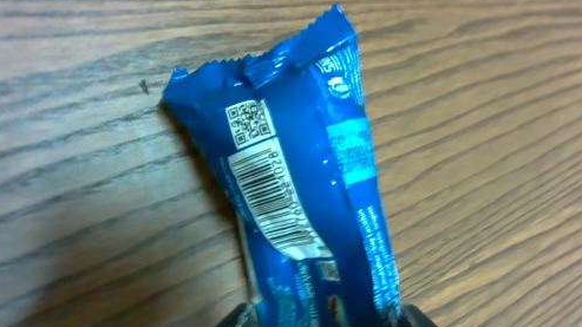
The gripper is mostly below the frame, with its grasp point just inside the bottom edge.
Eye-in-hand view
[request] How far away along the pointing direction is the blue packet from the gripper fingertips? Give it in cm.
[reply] approx. 2.7 cm
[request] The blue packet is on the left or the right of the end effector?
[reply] left
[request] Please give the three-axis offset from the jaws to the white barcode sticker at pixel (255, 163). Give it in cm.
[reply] left by 1.8 cm; up by 3.3 cm; forward by 2.4 cm
